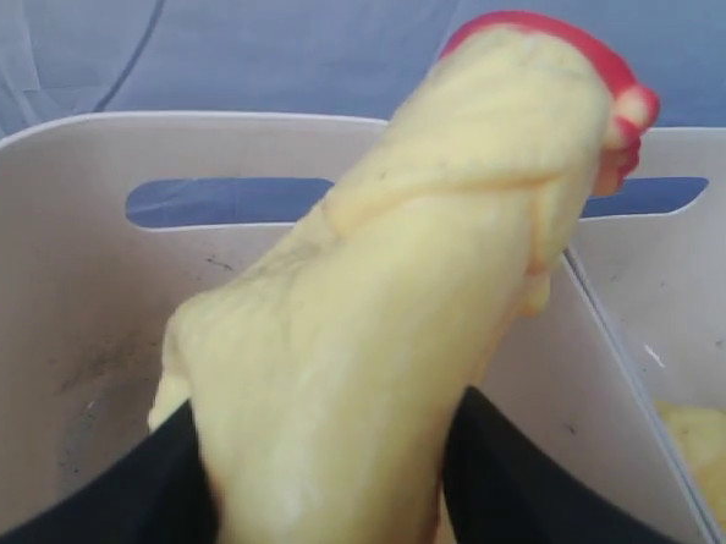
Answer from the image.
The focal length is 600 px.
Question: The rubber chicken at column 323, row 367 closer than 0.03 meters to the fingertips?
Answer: No

